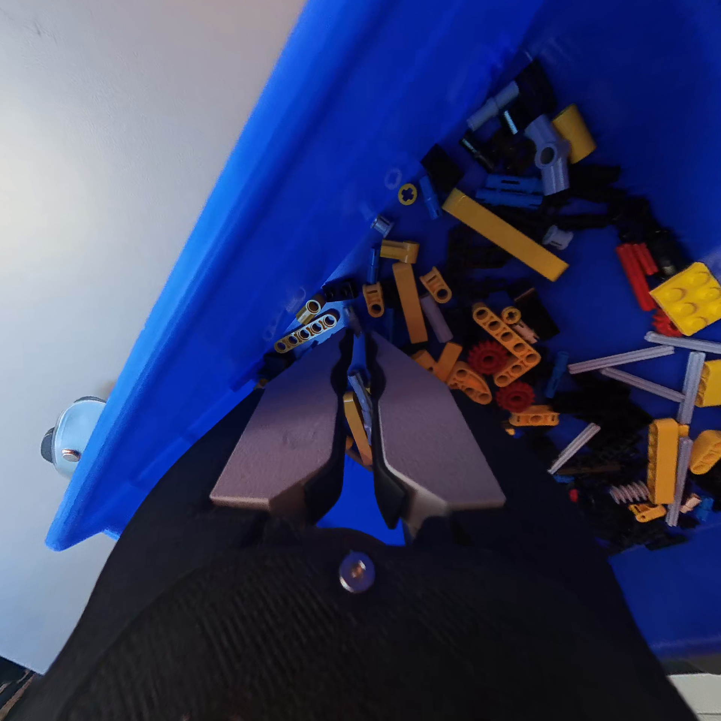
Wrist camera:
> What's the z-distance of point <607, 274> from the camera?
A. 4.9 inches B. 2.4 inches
A.
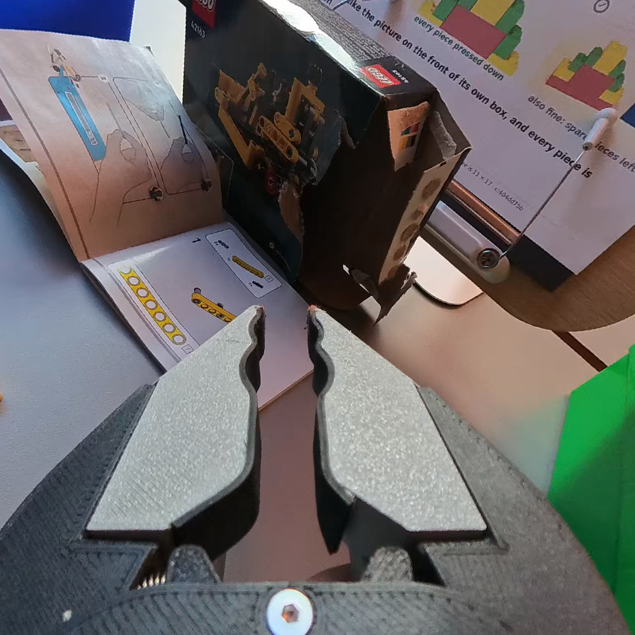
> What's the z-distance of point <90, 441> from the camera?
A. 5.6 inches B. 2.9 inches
B.
